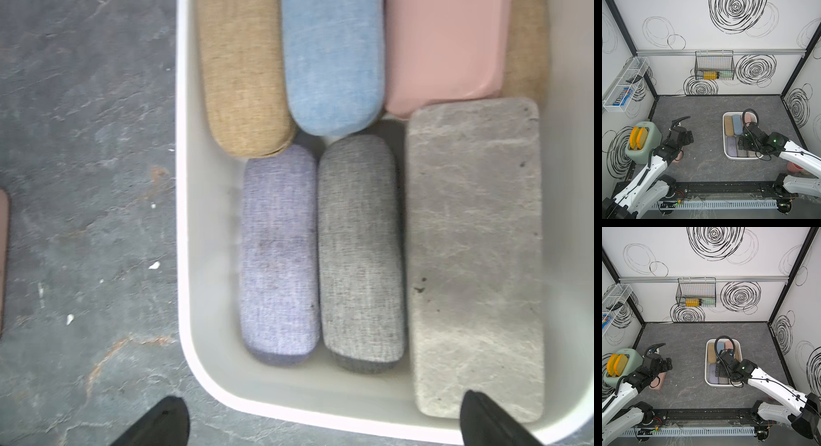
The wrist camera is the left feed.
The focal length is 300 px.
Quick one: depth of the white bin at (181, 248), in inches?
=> 8.3 in
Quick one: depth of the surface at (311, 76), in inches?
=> 7.1 in
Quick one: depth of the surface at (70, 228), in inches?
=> 13.3 in
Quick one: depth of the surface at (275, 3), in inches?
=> 7.7 in
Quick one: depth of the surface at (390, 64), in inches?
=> 7.3 in
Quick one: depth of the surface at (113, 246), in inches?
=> 12.6 in
